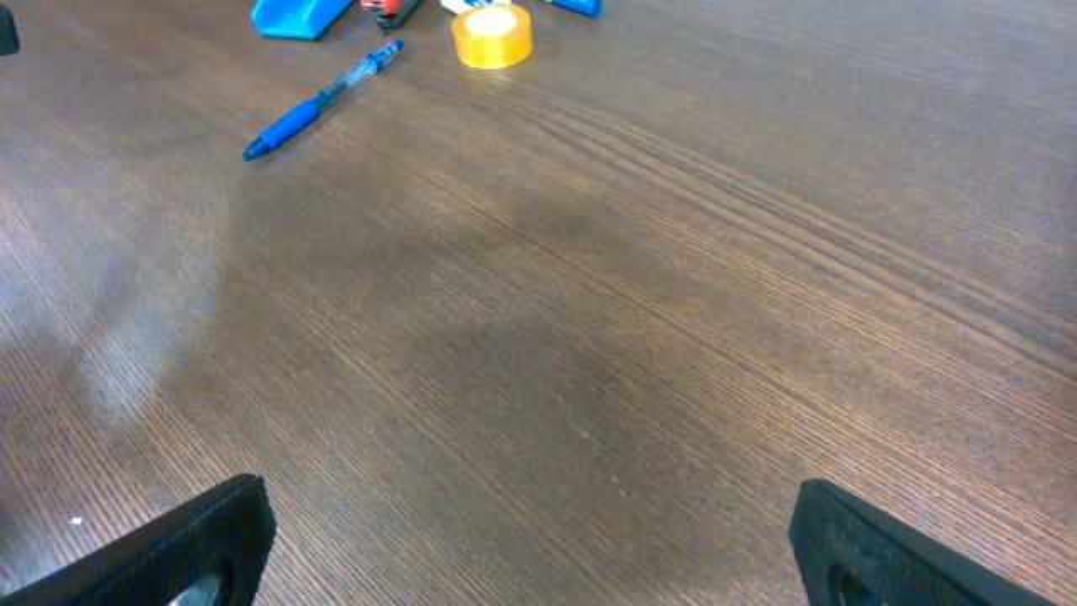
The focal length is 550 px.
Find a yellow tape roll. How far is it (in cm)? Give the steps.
Position in the image: (492, 27)
Opposite edges: (455, 37), (530, 37)
Apparent span = 530 − 455 = 75 px
Physical span ≈ 5.2 cm
Depth = focal length × physical span / apparent span = 550 × 5.2 / 75 = 38.1 cm
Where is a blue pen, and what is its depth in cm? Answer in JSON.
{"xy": [308, 110], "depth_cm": 35.0}
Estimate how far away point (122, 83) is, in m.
0.408
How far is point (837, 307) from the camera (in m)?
0.238
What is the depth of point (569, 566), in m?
0.187
